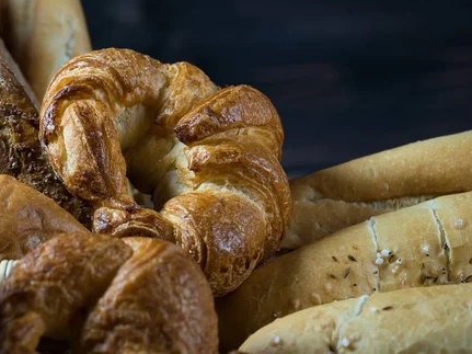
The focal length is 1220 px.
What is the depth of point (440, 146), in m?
0.679
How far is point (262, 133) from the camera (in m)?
0.633
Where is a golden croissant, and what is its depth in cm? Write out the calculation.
Location: (170, 158)
Edges: (54, 79), (281, 232)
Apparent size = √((281 − 54)² + (232 − 79)²) = 274 px
Actual size ≈ 13.6 cm
Distance = focal length × actual size ÷ apparent size = 1220 × 13.6 ÷ 274 = 60.6 cm
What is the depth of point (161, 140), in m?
0.634
